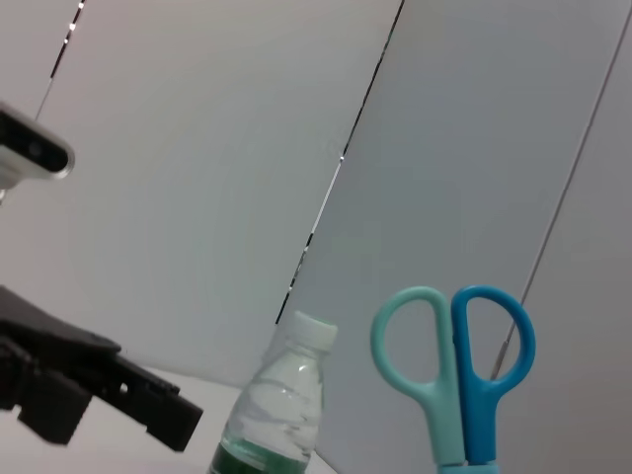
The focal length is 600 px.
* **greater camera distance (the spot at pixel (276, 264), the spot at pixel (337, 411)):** the spot at pixel (276, 264)
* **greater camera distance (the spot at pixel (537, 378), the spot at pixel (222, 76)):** the spot at pixel (222, 76)
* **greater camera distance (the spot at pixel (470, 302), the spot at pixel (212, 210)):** the spot at pixel (212, 210)
